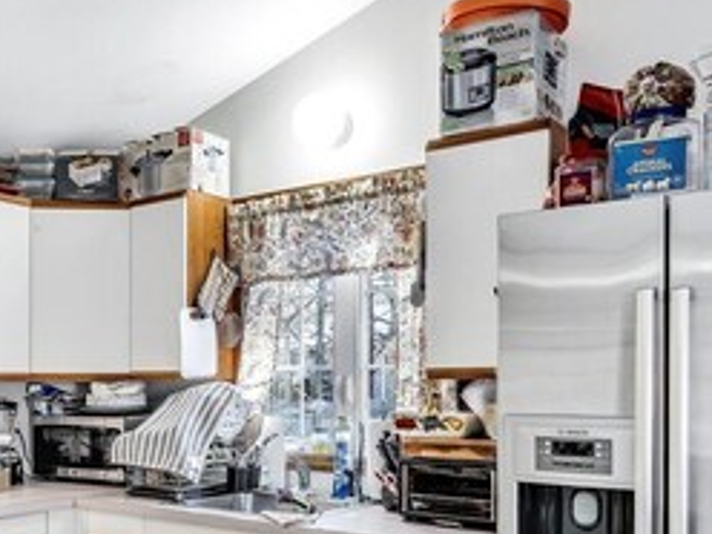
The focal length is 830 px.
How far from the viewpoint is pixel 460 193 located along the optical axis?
2814 millimetres

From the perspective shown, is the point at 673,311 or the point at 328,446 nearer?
the point at 673,311

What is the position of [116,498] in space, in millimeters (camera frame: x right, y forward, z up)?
(-956, 3106, -920)

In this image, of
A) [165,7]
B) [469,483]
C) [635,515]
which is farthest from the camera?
[165,7]

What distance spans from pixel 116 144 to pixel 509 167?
6.55 feet

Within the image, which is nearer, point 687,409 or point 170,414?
point 687,409

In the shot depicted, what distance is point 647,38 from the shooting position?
301 cm

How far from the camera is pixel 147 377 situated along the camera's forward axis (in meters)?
3.44

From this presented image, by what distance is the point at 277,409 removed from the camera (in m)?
3.51

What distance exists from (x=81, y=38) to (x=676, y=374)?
2.38 m

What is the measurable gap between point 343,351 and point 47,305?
4.27ft

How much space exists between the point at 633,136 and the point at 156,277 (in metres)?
1.93

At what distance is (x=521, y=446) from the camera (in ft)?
7.34

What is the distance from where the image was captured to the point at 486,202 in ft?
9.09

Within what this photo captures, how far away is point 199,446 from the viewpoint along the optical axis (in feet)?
10.1

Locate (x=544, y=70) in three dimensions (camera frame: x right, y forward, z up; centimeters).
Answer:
(55, 284, 58)

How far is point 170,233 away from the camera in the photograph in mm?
3469

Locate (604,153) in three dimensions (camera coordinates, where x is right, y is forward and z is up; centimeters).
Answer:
(65, 250, 29)

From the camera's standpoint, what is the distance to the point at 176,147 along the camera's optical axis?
3.57 metres

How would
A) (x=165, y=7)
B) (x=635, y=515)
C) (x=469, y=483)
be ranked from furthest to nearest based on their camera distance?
(x=165, y=7)
(x=469, y=483)
(x=635, y=515)

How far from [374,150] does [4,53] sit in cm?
147

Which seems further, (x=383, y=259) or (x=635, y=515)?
(x=383, y=259)

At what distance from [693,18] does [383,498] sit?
183 centimetres
